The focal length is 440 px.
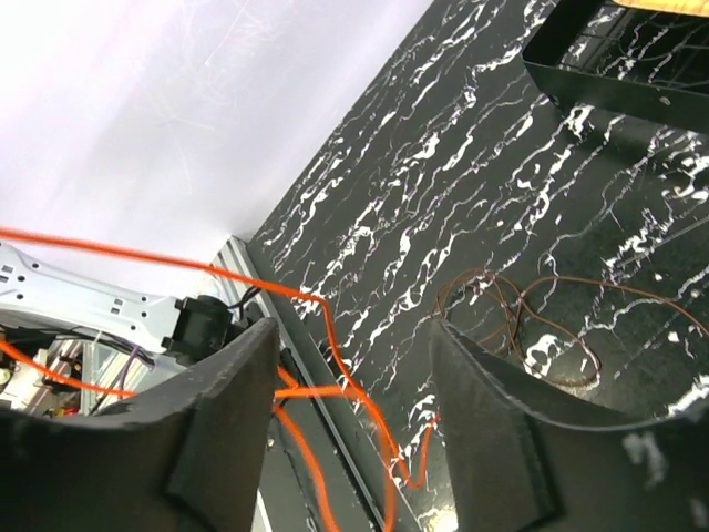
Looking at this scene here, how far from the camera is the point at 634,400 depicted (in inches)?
12.34

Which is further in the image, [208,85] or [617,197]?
[208,85]

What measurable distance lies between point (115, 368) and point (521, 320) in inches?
36.82

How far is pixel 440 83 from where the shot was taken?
0.613 m

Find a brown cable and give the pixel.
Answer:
(499, 300)

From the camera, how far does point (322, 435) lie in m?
0.494

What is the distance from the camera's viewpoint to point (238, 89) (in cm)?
71.7

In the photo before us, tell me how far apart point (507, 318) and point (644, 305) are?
11.0cm

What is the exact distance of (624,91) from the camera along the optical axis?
0.357 m

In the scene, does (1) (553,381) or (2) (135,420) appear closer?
(2) (135,420)

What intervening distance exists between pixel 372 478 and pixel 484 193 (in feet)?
1.063

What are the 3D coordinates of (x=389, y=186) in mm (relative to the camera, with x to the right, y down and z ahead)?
(42, -115, 595)

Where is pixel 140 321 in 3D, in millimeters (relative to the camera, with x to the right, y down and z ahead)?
(-247, 58, 486)

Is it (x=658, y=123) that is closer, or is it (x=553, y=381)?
(x=553, y=381)

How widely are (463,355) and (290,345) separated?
0.519m

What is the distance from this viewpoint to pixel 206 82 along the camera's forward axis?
0.690 metres

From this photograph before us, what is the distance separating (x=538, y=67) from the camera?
0.413 m

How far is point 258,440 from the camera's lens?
0.120 metres
